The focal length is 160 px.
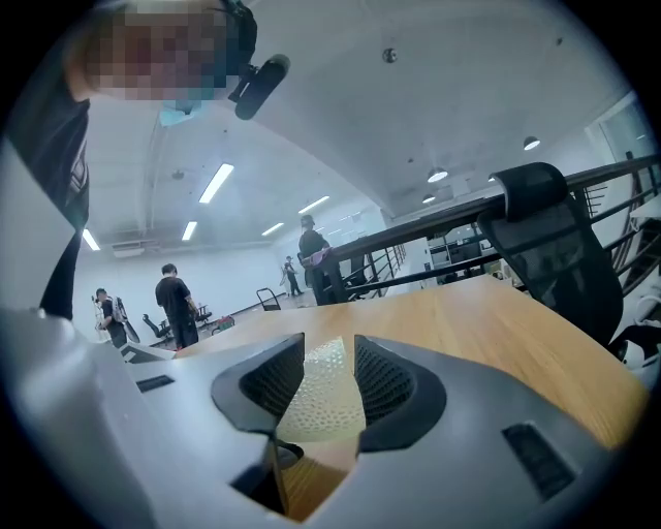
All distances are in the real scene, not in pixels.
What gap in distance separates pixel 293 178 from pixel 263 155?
1.14 metres

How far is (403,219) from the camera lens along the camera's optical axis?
555.8cm

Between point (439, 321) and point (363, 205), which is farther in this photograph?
point (363, 205)

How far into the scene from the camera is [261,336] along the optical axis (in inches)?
21.29

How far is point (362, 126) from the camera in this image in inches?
88.59

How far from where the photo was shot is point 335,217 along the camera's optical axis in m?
5.48

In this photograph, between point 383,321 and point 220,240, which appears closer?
point 383,321

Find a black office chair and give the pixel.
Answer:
(547, 238)

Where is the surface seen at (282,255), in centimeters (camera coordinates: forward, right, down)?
(615.9, -199.6, -19.5)

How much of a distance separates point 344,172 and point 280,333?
7.284 feet

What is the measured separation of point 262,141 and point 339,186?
2.79 m

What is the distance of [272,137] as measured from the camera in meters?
2.41

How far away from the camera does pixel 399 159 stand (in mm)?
3320

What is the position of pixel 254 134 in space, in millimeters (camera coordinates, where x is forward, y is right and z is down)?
(2198, -1398, -2287)

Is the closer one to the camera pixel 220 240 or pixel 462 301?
pixel 462 301

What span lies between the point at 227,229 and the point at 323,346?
6226 mm

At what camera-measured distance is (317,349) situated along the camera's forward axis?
1.155ft

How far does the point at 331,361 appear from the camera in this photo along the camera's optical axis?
0.29m
